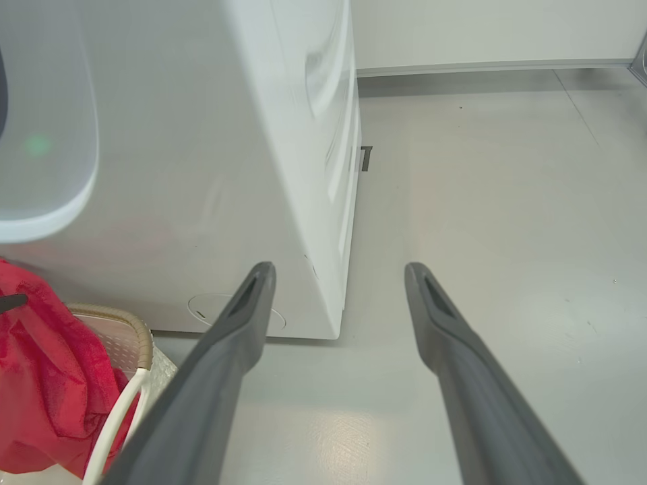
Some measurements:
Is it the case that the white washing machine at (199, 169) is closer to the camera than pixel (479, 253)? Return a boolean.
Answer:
true
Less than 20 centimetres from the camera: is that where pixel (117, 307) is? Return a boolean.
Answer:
false
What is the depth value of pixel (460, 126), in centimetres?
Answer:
77.8 centimetres
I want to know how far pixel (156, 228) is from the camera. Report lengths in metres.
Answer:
0.273 metres
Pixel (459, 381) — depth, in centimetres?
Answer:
6.9 centimetres
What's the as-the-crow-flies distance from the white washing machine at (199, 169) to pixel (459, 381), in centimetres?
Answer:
20.3 centimetres
